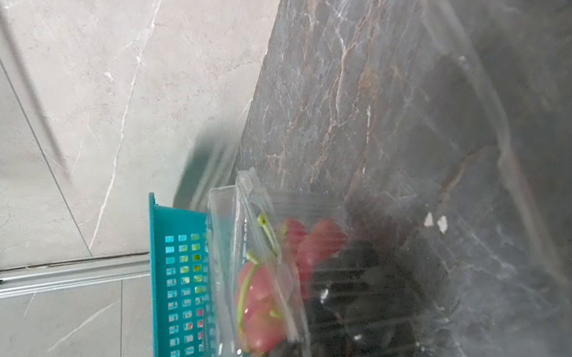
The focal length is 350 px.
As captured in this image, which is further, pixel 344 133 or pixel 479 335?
pixel 344 133

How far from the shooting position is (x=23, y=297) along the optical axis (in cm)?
68.7

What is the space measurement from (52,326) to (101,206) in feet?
0.926

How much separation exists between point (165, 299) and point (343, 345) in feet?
0.865

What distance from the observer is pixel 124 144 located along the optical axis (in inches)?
17.24

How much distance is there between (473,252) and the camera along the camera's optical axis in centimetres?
11.8

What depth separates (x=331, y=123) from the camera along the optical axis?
210mm

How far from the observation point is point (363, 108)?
177 millimetres

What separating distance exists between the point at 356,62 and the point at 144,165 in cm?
37.6

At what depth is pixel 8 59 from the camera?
0.313 m

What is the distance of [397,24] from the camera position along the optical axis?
0.147m

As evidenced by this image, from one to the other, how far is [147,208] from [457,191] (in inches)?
21.34

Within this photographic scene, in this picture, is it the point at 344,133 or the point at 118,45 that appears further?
the point at 118,45

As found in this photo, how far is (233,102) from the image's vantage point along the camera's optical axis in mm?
410

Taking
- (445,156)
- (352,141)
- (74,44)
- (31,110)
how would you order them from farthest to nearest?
(31,110), (74,44), (352,141), (445,156)

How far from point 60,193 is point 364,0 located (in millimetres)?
484

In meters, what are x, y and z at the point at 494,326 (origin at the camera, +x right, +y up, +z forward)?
(0.068, -0.045, 0.112)

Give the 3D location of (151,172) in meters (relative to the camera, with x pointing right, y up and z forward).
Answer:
(-0.182, 0.009, 0.497)

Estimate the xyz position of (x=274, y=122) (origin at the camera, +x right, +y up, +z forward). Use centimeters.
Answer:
(-1.0, 4.6, 30.9)

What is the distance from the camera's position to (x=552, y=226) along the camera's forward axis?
0.092 m

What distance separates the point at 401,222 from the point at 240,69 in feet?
0.880

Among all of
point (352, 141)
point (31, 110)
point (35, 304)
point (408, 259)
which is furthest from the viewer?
point (35, 304)

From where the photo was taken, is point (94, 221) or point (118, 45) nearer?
point (118, 45)
